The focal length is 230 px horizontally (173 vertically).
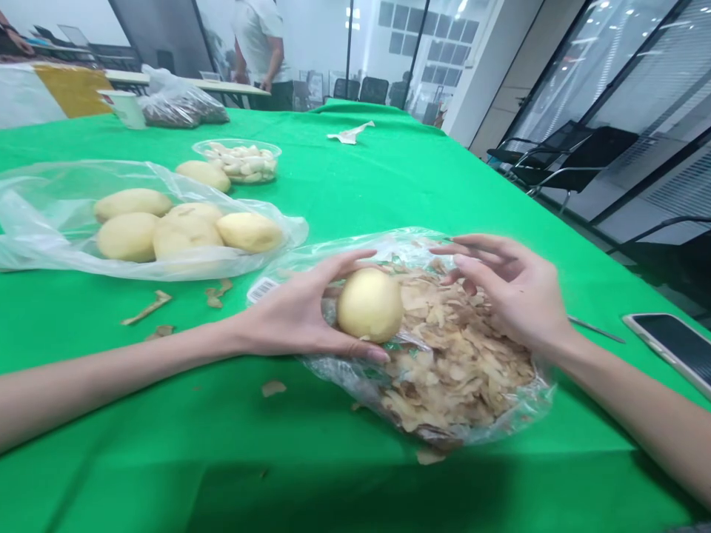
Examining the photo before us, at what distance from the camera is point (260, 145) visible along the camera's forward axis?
1.522 feet

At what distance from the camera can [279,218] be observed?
11.75 inches

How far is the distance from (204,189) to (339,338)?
12.07 inches

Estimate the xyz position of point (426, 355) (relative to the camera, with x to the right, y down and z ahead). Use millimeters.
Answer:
(63, 104, 201)

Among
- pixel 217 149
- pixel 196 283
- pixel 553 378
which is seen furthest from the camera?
pixel 217 149

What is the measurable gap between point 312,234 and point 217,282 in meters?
0.143

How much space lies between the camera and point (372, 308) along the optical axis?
16.7 centimetres

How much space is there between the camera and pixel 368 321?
16.2 centimetres

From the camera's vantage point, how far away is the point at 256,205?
0.963ft

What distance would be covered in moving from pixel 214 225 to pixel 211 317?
0.431 feet

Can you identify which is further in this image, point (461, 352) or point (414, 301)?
point (414, 301)

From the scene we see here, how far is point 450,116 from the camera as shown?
3.749m

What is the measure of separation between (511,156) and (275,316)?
2928 mm

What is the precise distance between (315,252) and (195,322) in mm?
135

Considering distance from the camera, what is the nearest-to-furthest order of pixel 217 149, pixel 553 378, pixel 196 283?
1. pixel 553 378
2. pixel 196 283
3. pixel 217 149

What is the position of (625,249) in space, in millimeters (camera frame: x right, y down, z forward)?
(1539, -128, 1200)

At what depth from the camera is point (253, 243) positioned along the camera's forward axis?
0.263 metres

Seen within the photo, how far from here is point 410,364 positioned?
0.626ft

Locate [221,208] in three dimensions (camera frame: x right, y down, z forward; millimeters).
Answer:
(-168, -97, 307)

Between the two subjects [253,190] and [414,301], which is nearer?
[414,301]

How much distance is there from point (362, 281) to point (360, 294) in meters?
0.017

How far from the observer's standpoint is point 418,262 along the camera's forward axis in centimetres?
29.9
